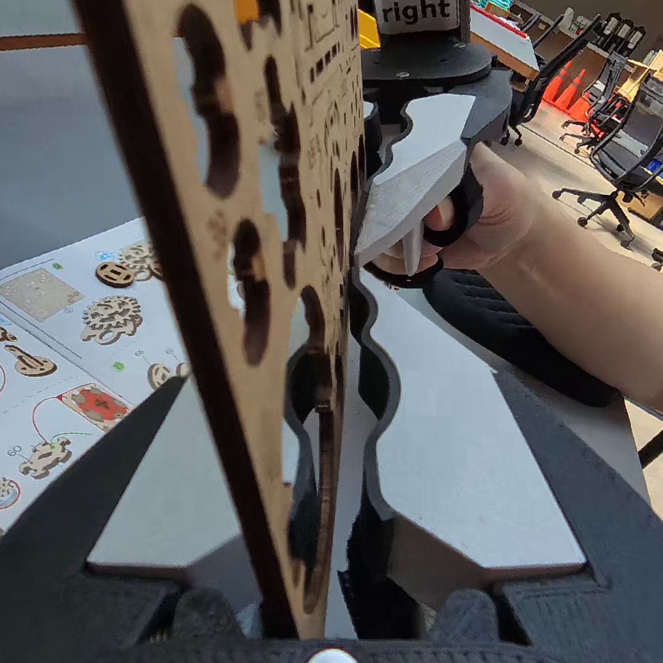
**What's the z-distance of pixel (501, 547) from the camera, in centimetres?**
6.6 centimetres

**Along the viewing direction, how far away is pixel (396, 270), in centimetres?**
27.6 centimetres

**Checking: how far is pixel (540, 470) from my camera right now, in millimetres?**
76 millimetres

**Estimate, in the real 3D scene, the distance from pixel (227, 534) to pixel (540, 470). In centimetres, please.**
4.5 centimetres

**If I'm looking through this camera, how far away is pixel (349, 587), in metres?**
0.213 metres

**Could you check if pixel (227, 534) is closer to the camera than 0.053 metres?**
No

